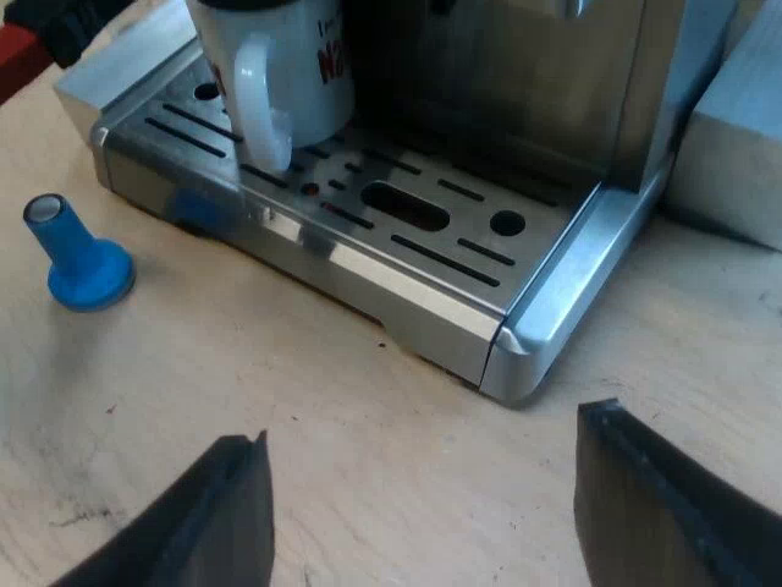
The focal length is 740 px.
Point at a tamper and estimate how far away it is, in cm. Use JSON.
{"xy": [76, 257], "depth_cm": 43.8}
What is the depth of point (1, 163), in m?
0.545
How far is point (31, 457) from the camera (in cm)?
40.8
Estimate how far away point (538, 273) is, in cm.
38.3
